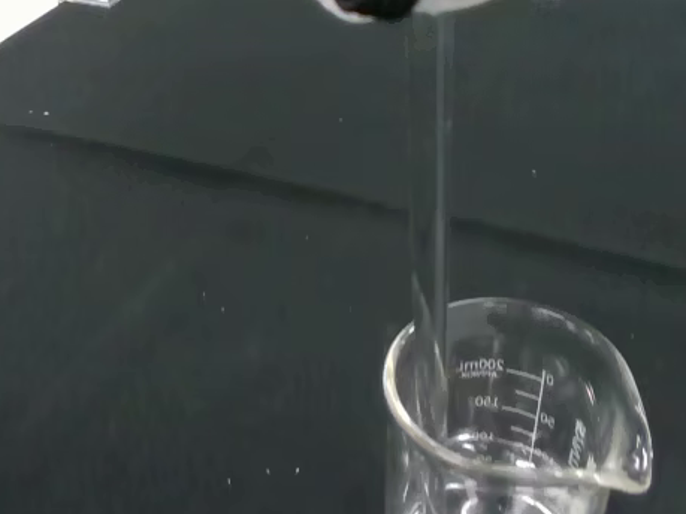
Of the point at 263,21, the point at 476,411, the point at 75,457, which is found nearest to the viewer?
the point at 476,411

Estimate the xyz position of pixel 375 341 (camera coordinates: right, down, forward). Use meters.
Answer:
(0.014, 0.037, 0.401)

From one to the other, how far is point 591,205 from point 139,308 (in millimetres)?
234

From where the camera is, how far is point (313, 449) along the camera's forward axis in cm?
35.4

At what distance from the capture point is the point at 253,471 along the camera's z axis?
346 mm

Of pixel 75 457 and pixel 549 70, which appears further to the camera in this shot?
pixel 549 70

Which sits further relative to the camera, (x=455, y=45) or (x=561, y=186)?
(x=455, y=45)

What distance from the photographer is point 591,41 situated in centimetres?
62.3

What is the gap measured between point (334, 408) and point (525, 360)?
4.36 inches

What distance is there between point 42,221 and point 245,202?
0.108 meters

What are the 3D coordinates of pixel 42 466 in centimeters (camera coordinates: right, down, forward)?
(-11.7, 8.2, 34.9)

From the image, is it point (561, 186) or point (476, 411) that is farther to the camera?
point (561, 186)

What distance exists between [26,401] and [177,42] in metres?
0.340

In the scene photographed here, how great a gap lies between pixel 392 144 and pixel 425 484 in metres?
0.308

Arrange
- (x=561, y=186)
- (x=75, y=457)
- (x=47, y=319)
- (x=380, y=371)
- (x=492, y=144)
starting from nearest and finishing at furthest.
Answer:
(x=75, y=457)
(x=380, y=371)
(x=47, y=319)
(x=561, y=186)
(x=492, y=144)

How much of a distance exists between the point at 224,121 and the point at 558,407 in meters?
0.331

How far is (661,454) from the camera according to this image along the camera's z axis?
0.351m

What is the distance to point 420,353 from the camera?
10.62 inches

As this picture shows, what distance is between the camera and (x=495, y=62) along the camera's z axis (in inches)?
23.83

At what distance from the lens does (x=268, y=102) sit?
573 mm

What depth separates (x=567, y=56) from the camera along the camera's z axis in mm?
608

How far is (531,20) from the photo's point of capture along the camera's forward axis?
652mm

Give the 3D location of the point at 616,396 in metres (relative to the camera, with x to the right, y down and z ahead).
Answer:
(0.074, 0.038, 0.253)
